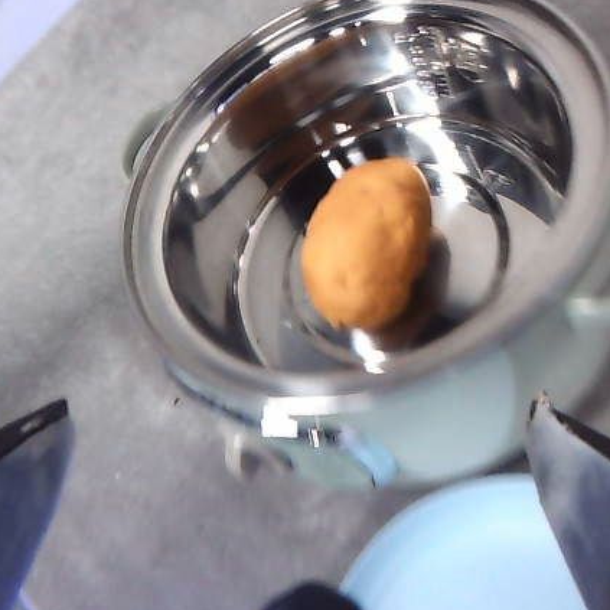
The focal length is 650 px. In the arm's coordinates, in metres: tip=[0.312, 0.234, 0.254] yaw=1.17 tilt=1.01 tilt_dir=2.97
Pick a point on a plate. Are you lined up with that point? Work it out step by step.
Plate: at (469, 564)
Spot straight below the gripper: (460, 601)
Error right in the image ≈ 0.007 m
Error up in the image ≈ 0.016 m
Image right, in the arm's axes = (cos(yaw), sin(yaw)) = (cos(1.17), sin(1.17)) = (0.390, 0.921)
Image up, in the arm's axes = (-sin(yaw), cos(yaw)) = (-0.921, 0.390)
Move = error right × image right + error up × image up = 0.007 × (0.390, 0.921) + 0.016 × (-0.921, 0.390) = (-0.012, 0.013) m
Goal = tip + move = (0.312, 0.234) + (-0.012, 0.013) = (0.300, 0.247) m
Distance to move = √((-0.012)² + 0.013²) = 0.018 m
Lined up (within 0.02 m)? 0.018 < 0.02, so yes
